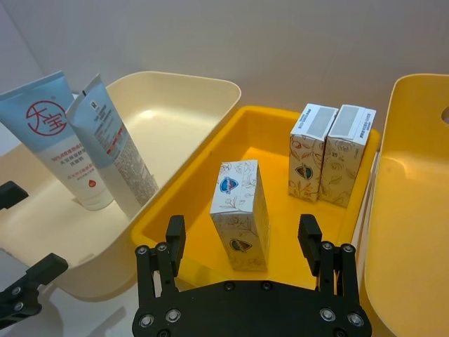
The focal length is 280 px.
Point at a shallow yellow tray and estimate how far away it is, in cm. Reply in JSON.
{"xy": [256, 133], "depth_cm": 40.2}
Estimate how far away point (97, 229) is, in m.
0.358
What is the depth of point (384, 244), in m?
0.292
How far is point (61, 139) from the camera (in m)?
0.310
